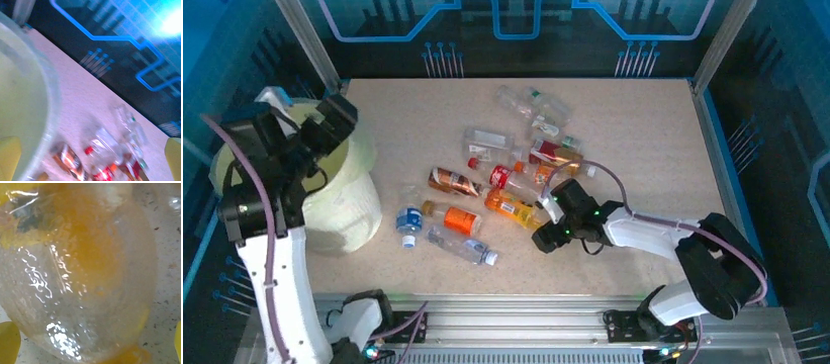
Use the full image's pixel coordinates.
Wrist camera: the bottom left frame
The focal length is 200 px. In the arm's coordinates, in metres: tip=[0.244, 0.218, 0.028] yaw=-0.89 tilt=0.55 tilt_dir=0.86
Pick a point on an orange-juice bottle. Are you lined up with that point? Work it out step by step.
Orange-juice bottle: at (72, 285)
Where the gripper would land: (96, 331)
Offset right in the image ≈ -0.003 m
Offset up in the image ≈ 0.024 m
Image right, in the arm's axes = (cos(yaw), sin(yaw)) = (cos(-0.89), sin(-0.89)) = (0.629, -0.777)
Image up, in the arm's axes = (-sin(yaw), cos(yaw)) = (0.777, 0.629)
Move = offset right × image right + offset up × image up = -0.003 × (0.629, -0.777) + 0.024 × (0.777, 0.629) = (0.017, 0.017) m
New position = tip + move = (0.244, 0.218) + (0.017, 0.017) = (0.261, 0.235) m
Length of the move = √(0.017² + 0.017²) = 0.024 m
Lined up (within 0.02 m)? 0.024 ≥ 0.02, so no
